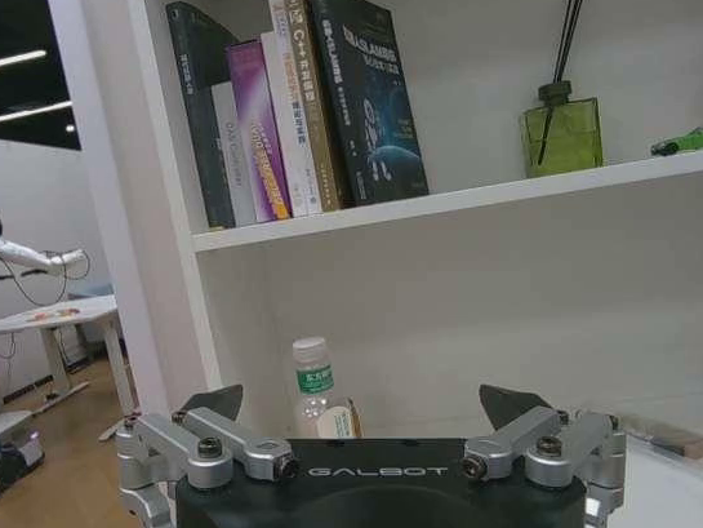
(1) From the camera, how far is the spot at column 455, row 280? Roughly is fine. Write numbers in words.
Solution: Seventy-six centimetres
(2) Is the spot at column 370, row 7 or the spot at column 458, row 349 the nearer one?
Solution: The spot at column 370, row 7
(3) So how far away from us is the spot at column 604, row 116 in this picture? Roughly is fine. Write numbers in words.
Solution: Seventy-one centimetres
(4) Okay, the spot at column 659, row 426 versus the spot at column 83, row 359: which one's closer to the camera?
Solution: The spot at column 659, row 426
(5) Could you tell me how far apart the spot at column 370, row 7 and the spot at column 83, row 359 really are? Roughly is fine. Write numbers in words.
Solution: Five hundred twenty-two centimetres
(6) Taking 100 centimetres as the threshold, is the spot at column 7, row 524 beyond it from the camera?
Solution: Yes
